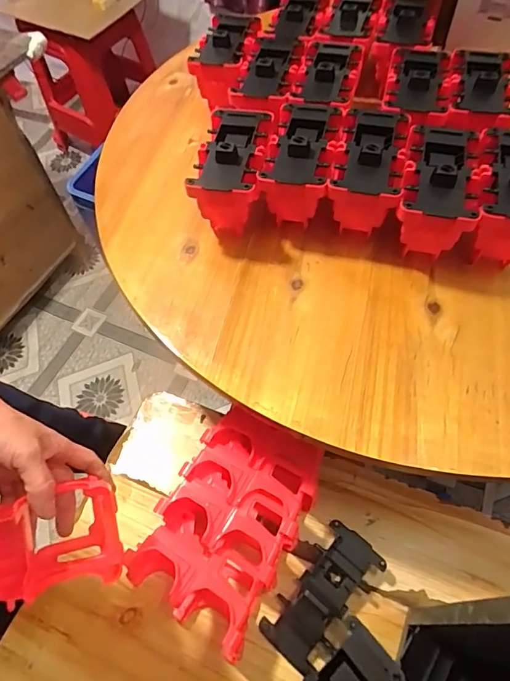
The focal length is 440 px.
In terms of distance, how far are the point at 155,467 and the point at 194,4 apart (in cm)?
168.5

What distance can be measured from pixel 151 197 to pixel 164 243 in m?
0.092

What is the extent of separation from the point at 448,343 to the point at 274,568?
30.0 centimetres

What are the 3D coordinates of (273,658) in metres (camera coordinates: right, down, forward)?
(0.020, 0.346, 0.481)

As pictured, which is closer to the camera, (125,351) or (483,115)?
(483,115)

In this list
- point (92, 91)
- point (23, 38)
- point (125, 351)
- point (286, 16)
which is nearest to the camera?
point (286, 16)

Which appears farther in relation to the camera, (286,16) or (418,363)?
(286,16)

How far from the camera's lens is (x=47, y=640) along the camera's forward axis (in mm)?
494

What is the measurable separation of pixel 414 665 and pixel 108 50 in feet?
6.476

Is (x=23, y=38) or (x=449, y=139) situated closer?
(x=449, y=139)

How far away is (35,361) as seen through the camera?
4.255ft

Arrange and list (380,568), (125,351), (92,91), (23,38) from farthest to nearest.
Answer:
(92,91)
(125,351)
(23,38)
(380,568)

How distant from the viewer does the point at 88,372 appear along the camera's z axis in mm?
1268

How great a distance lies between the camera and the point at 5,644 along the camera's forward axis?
0.492m

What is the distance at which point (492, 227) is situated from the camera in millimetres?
466

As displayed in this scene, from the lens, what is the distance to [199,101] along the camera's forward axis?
0.704 m

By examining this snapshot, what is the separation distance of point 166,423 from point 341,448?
29.4cm

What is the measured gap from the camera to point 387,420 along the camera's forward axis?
43.8cm

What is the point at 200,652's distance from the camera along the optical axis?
18.98 inches

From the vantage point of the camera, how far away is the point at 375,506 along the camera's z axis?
56.0cm

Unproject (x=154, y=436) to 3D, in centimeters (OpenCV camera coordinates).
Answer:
(-14.0, 13.4, 61.8)

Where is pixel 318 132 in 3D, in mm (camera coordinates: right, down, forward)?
(79, -259, 550)

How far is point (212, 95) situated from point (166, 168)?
125 mm
